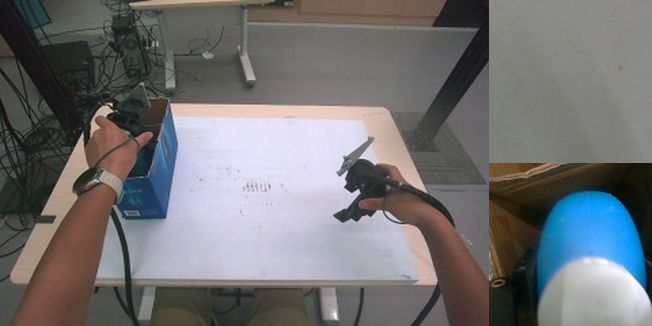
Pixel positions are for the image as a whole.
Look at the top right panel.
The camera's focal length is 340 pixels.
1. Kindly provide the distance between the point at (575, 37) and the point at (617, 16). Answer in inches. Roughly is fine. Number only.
1
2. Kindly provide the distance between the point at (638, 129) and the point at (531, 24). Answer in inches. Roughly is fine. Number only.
3
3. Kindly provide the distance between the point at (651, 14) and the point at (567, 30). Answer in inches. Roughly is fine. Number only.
2
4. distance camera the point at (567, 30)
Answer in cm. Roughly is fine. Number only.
18
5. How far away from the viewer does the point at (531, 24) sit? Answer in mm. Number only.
179
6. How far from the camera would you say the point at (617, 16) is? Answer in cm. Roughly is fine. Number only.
18
